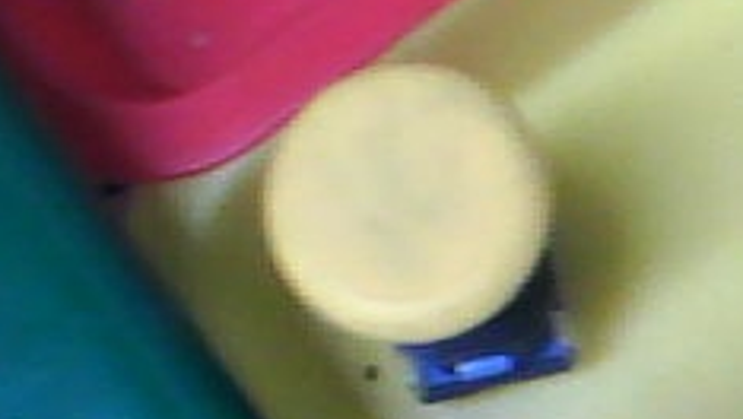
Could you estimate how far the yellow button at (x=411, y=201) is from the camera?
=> 20.6 cm
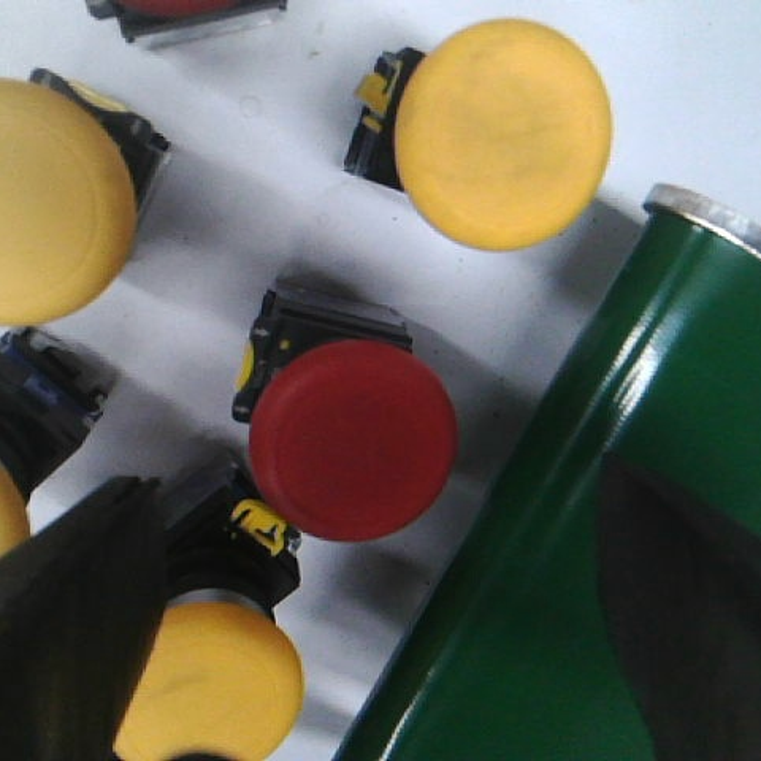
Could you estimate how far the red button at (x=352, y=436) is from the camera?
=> 13.9 cm
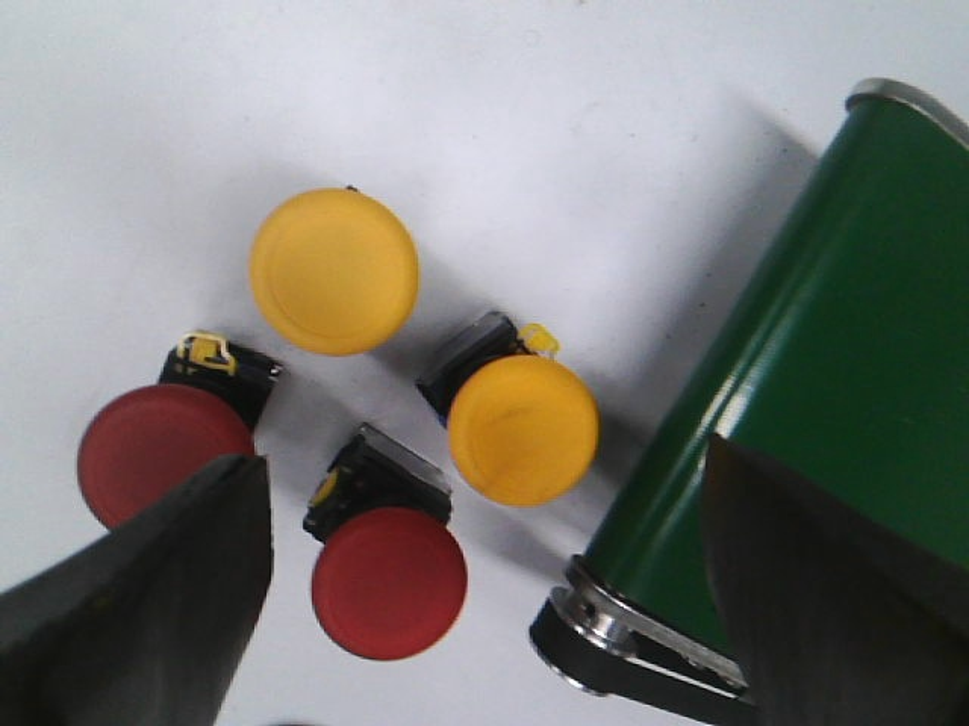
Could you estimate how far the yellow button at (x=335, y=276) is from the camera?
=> 16.9 cm
